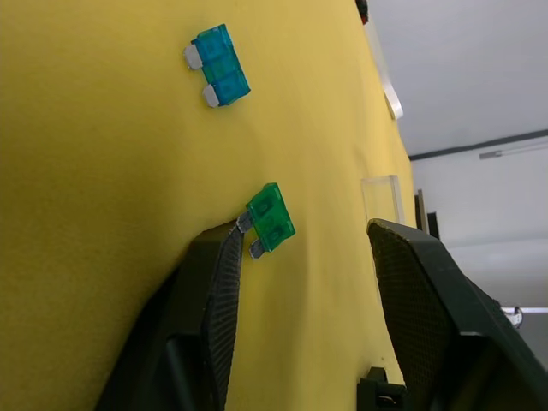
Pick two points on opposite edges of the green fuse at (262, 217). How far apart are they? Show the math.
Real size ≈ 1.6 cm
Opposite edges: (253, 198), (277, 246)
Size in the image = √((277 − 253)² + (246 − 198)²) = 54 px
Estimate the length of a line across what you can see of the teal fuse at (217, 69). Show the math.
Real size ≈ 1.9 cm
Opposite edges: (201, 33), (232, 102)
Size in the image = √((232 − 201)² + (102 − 33)²) = 76 px
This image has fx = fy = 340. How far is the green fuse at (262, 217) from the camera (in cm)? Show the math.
Depth = focal length × real size / size in the image = 340 × 1.6 / 54 = 10.1 cm
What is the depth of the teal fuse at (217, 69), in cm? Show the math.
Depth = focal length × real size / size in the image = 340 × 1.9 / 76 = 8.5 cm
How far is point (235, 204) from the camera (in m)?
0.093
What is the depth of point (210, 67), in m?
0.087
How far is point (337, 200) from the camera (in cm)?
17.6
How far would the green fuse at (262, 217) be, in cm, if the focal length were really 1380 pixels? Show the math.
Depth = focal length × real size / size in the image = 1380 × 1.6 / 54 = 40.9 cm
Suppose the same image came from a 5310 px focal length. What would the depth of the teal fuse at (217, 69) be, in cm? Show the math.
Depth = focal length × real size / size in the image = 5310 × 1.9 / 76 = 132.8 cm
